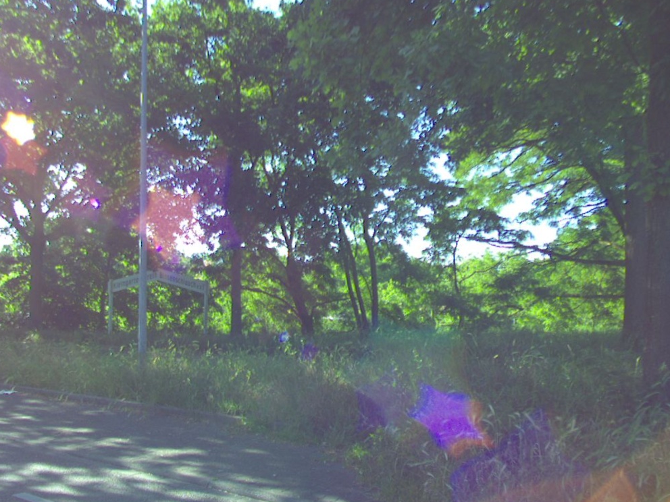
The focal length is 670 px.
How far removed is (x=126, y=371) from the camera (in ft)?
33.2

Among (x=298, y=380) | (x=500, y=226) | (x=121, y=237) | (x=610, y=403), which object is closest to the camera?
(x=610, y=403)

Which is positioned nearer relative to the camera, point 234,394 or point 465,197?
point 234,394

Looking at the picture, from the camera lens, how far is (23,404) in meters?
9.43

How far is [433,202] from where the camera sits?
77.6 feet

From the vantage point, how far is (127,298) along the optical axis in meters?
26.2

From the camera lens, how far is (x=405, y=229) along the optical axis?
21974mm

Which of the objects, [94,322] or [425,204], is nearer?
[425,204]

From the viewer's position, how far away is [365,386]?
751 centimetres

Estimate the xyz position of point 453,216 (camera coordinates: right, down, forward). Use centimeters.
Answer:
(383, -107, 2345)

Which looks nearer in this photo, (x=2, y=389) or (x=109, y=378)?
(x=109, y=378)

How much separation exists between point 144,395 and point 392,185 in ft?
59.0

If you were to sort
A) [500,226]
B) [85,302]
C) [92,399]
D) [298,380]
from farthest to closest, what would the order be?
[85,302]
[500,226]
[92,399]
[298,380]

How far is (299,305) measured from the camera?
25788 mm

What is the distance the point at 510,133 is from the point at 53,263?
1008 inches

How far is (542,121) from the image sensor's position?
31.2 feet

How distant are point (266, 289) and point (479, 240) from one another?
817 centimetres

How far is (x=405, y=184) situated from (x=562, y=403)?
20.1 meters

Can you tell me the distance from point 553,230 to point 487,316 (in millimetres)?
3891

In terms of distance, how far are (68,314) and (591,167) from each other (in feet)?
62.4

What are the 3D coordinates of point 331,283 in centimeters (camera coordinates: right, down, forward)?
(-17, 117, 2568)

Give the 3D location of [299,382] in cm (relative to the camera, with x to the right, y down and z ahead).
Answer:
(-44, 155, 816)

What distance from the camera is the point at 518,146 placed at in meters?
27.5
